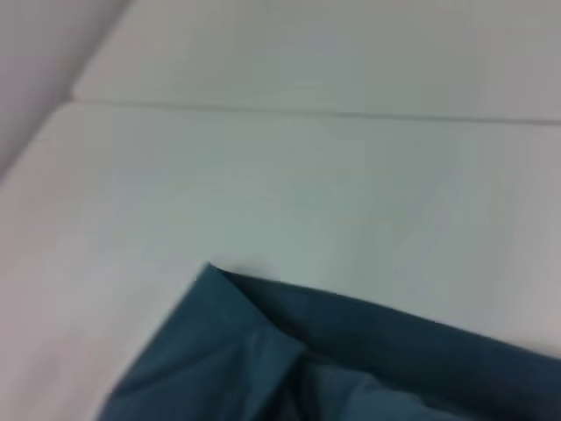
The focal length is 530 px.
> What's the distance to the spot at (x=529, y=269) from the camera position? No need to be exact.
Roughly 28 centimetres.
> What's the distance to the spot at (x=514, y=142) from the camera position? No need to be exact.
Roughly 32 centimetres.
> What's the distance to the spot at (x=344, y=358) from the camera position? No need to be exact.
Roughly 30 centimetres.
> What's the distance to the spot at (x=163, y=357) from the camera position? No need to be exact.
Roughly 32 centimetres.
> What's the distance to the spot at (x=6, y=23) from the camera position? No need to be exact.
Roughly 63 centimetres.
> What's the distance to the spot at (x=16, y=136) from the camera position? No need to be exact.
Roughly 64 centimetres.
